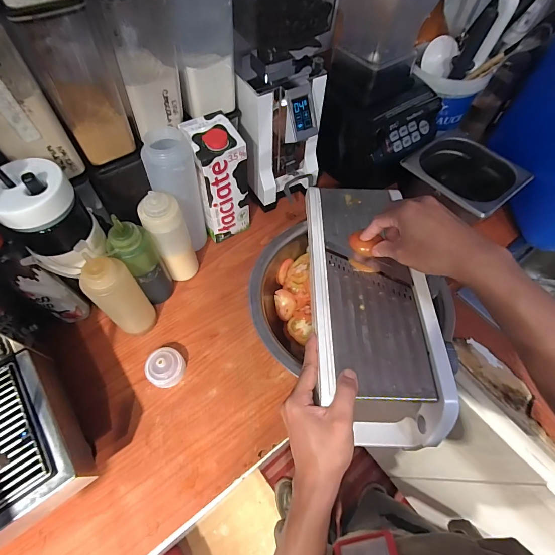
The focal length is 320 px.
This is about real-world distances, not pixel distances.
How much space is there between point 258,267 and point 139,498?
0.339 meters

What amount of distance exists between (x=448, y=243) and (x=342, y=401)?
19.1 centimetres

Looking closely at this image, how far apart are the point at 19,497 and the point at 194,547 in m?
1.039

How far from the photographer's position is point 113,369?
47.8 centimetres

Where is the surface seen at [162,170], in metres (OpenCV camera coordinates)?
(-0.160, -0.148, 0.443)

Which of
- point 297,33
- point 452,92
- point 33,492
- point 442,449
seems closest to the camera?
point 33,492

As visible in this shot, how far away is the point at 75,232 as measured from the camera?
40.4 centimetres

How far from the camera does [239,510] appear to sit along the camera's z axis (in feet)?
3.698

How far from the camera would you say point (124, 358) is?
489 millimetres

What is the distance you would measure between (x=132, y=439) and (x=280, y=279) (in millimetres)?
311

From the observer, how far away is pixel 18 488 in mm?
312

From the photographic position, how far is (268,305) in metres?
0.478

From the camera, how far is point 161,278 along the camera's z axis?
1.677 feet

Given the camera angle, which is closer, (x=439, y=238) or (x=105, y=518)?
(x=439, y=238)

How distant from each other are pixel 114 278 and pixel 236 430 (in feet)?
0.861

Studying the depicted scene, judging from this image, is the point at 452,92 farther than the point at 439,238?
Yes

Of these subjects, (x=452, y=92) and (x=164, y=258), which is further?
(x=452, y=92)

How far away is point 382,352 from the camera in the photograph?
36.4cm

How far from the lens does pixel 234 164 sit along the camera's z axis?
487 millimetres

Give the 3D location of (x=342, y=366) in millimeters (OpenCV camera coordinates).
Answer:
(70, 97, 349)

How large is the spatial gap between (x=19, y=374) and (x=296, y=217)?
503mm

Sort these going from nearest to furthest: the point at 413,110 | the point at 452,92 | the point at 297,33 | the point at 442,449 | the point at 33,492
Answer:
the point at 33,492, the point at 297,33, the point at 413,110, the point at 452,92, the point at 442,449

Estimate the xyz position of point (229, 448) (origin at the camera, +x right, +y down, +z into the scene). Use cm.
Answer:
(-6.6, 23.4, 43.1)
